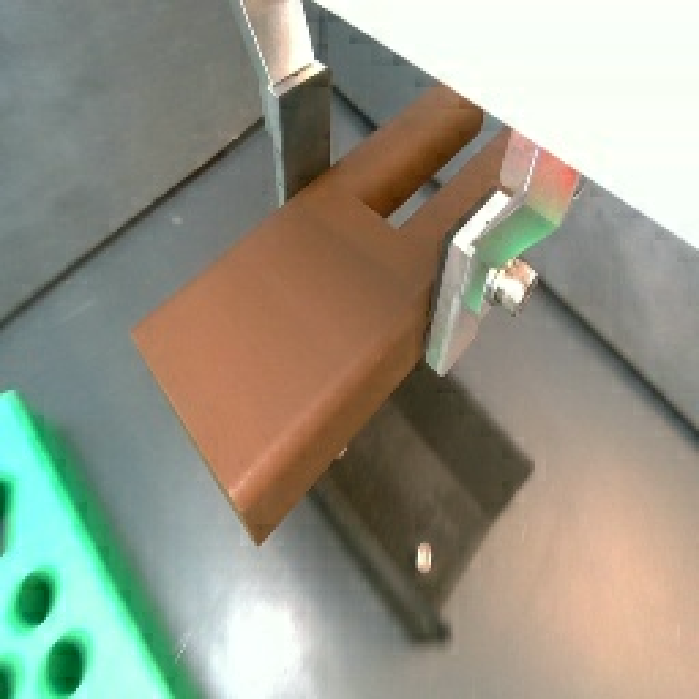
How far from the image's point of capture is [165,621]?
25.8 cm

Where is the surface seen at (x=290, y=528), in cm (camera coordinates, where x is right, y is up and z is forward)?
(-3.3, -8.7, 28.0)

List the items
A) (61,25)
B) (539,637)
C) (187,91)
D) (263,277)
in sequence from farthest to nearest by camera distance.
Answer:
(187,91) > (61,25) > (539,637) > (263,277)

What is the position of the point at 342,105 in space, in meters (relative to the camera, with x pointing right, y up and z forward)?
(0.001, 0.186, 0.426)

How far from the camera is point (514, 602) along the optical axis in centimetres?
26.8

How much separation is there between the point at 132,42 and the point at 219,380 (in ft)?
1.056

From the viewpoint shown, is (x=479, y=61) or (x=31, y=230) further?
(x=31, y=230)

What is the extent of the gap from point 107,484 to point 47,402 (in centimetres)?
7.0

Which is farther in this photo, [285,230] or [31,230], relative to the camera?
[31,230]

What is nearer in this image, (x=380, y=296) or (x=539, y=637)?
(x=380, y=296)

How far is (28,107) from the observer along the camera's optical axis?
310mm

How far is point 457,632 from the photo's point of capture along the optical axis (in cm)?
26.1

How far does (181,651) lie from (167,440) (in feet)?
0.335

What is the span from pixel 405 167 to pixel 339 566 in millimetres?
189

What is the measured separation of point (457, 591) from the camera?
0.882 ft

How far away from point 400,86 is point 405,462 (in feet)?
0.855

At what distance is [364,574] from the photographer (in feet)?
0.888

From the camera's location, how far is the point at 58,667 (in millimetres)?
214

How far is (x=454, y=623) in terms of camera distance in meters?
0.262

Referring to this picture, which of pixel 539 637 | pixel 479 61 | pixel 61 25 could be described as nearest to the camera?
pixel 479 61

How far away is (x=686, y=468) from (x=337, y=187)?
306 millimetres

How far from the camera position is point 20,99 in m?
0.307

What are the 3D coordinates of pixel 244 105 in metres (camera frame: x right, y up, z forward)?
(-0.090, 0.172, 0.394)
